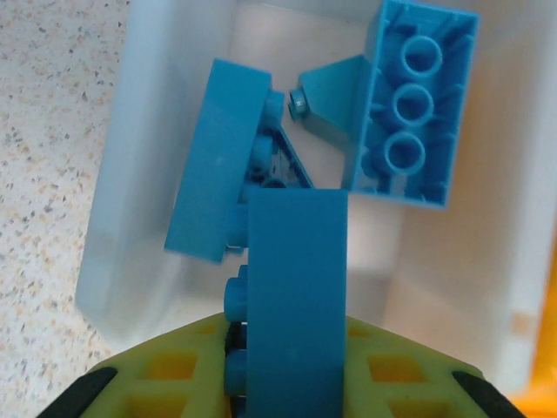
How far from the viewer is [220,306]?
164 mm

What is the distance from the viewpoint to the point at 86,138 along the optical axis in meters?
0.17

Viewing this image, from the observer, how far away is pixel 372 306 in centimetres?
16.4

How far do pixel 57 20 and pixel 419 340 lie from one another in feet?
0.73

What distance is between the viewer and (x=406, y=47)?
0.11 meters

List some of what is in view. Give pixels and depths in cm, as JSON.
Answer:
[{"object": "light blue lego", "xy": [297, 295], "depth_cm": 6.7}, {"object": "white container", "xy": [148, 217], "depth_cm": 10.3}]

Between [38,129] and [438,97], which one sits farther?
[38,129]

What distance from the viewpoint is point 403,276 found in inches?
6.35

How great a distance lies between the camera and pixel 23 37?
0.540 ft

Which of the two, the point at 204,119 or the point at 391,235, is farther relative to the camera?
the point at 391,235

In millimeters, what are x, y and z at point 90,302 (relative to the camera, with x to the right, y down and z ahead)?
(-50, 25, 88)

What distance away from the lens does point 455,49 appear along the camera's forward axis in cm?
10.9

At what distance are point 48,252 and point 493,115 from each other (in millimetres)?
199

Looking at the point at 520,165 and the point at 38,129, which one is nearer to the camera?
the point at 520,165

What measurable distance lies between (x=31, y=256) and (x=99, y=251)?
108 millimetres

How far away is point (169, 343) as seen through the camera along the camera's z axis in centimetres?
7.1

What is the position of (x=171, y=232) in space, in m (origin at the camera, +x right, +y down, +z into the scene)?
(-0.033, 0.007, 0.105)

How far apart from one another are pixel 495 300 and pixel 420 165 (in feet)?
0.15
